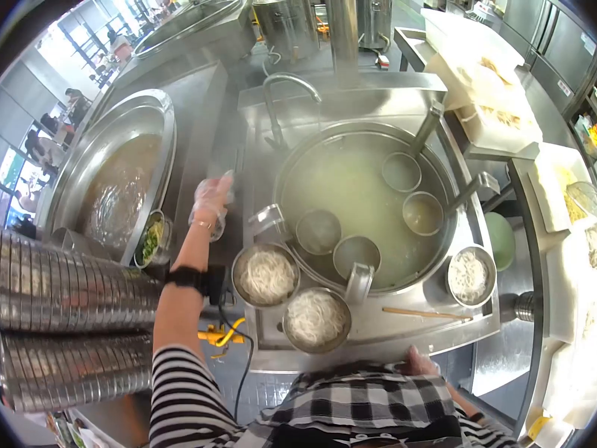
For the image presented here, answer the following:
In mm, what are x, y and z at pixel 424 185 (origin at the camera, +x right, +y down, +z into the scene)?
(390, -120, 628)

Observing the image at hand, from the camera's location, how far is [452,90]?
21.79 inches

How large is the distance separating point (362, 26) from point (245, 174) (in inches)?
86.05

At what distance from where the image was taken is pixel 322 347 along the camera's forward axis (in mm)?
489

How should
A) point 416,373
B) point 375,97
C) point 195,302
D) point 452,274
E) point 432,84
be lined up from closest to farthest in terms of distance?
point 195,302 < point 416,373 < point 452,274 < point 432,84 < point 375,97

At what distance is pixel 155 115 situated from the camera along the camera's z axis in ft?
3.078

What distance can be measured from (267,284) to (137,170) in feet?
2.955

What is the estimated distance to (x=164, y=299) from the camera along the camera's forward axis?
0.929 ft

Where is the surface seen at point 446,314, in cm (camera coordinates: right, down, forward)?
(39.5, 24.2, 48.7)

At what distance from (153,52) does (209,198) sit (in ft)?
6.586

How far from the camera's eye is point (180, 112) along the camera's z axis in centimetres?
76.3

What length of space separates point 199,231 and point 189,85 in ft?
2.807

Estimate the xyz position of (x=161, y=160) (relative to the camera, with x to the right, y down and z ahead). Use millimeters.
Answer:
(-414, -191, 585)

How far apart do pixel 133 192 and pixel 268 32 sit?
6.306ft

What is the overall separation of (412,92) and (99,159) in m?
1.643

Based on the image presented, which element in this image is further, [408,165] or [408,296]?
[408,165]

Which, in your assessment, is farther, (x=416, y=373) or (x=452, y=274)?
(x=452, y=274)

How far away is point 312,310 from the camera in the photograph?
0.503 metres

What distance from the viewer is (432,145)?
25.04 inches

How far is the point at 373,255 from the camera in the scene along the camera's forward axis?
1.970 feet

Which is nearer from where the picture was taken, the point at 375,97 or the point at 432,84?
the point at 432,84

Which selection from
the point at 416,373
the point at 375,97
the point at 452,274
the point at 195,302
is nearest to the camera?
the point at 195,302

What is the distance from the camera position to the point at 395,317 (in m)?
0.512
